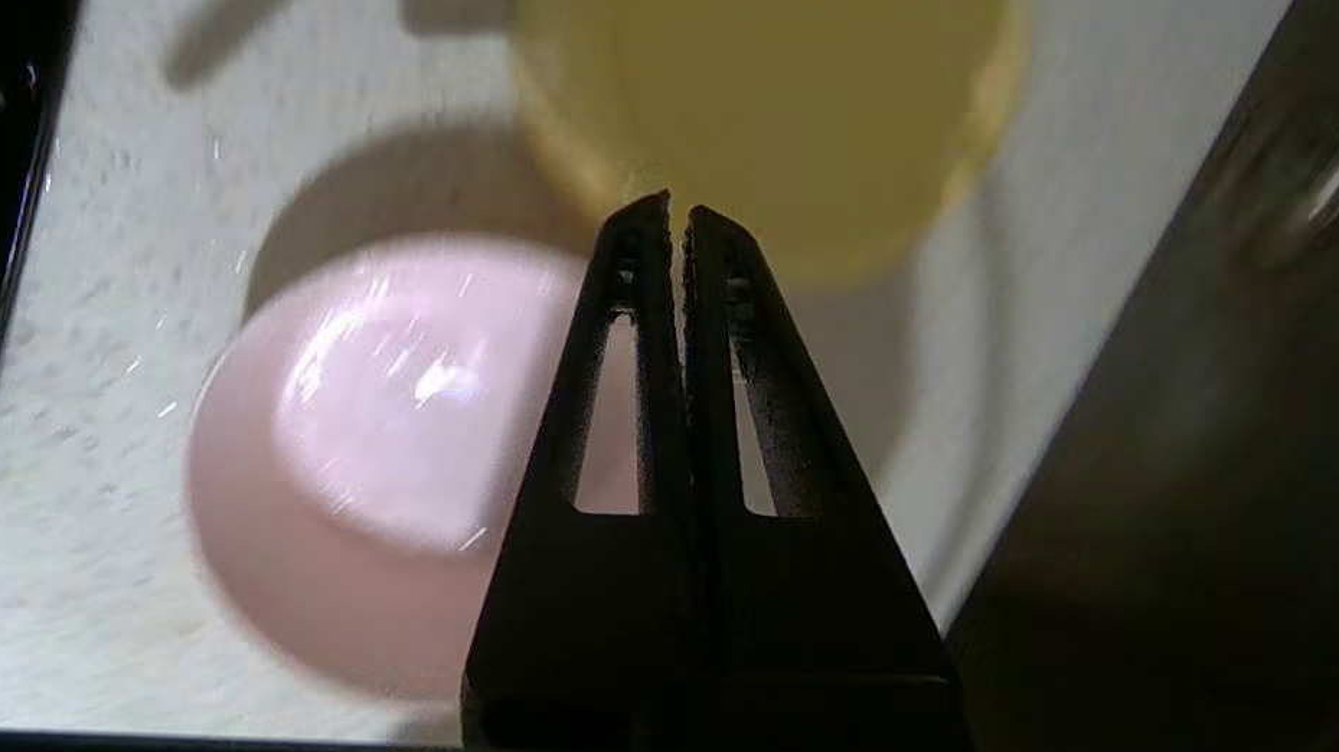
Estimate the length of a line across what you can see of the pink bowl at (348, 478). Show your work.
Actual size ≈ 10.2 cm
Edges: (294, 657), (422, 238)
Size in the image = √((422 - 294)² + (657 - 238)²) = 438 px
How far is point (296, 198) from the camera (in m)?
0.235
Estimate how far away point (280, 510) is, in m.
0.228
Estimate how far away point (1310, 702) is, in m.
0.620
